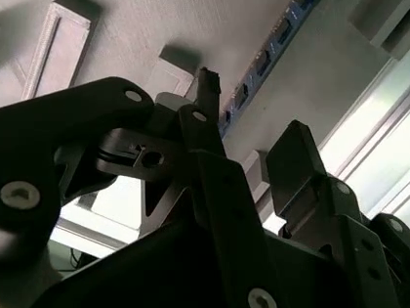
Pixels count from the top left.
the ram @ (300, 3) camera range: 14 cm
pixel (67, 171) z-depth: 9 cm
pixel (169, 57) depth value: 17 cm
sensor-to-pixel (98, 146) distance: 10 cm
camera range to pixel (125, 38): 17 cm
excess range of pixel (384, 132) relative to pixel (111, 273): 13 cm
